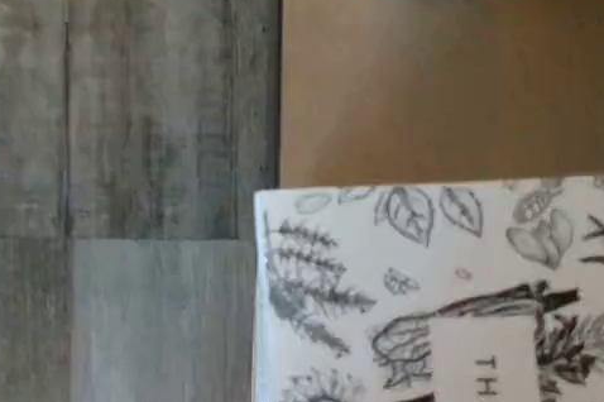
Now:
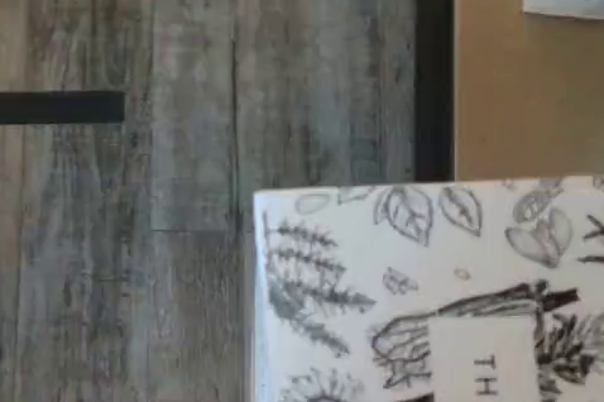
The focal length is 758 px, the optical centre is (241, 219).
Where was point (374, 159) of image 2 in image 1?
[224, 157]
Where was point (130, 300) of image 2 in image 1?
out of view
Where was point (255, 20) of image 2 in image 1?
[92, 0]
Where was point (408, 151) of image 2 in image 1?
[263, 147]
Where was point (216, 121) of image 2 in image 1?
[45, 114]
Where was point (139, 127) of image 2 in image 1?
out of view
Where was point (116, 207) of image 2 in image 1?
out of view
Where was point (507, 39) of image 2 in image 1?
[341, 16]
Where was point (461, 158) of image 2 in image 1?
[287, 154]
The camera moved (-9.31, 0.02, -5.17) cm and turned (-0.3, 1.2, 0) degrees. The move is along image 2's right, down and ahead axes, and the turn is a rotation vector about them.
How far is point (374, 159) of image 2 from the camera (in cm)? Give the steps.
In image 1: (224, 157)
Lens distortion: small
Corrected for the turn = (224, 157) rotated by (0.3, -1.2, 0) degrees = (208, 153)
Parallax in x = 208 − 374 = -166 px
Pixels from centre = 208 − 241 = -33 px
Depth = (focal length × move right − pixels from centre × move ahead) / parallax = (758 × (-9.31) − (-33) × (-5.17)) / (-166) = (-7056.98 − 170.61) / (-166) = -7227.59 / (-166) = 43.5 cm
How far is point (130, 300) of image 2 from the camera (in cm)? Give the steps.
In image 1: out of view, so can't triangulate
Depth ≈ 42.6 cm
